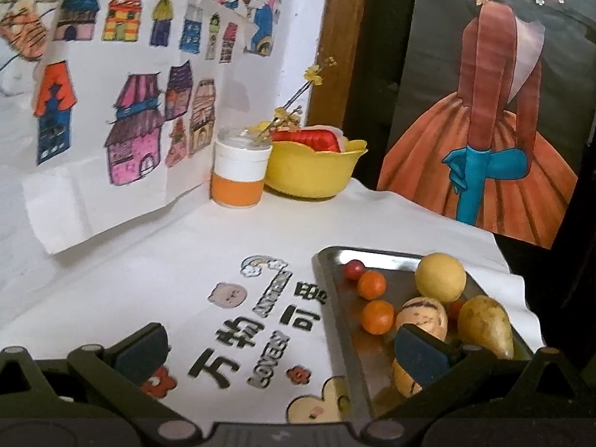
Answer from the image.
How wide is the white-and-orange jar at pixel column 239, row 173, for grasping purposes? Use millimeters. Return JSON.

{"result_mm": 79}

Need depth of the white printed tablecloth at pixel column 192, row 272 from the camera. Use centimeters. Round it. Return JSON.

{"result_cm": 36}

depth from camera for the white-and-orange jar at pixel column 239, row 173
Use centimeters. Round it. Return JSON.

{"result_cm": 50}

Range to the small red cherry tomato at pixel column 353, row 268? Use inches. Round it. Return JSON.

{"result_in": 15}

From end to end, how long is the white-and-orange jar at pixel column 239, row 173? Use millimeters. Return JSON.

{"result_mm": 119}

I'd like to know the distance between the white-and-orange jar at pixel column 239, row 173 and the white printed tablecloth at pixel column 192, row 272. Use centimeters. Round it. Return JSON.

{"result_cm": 19}

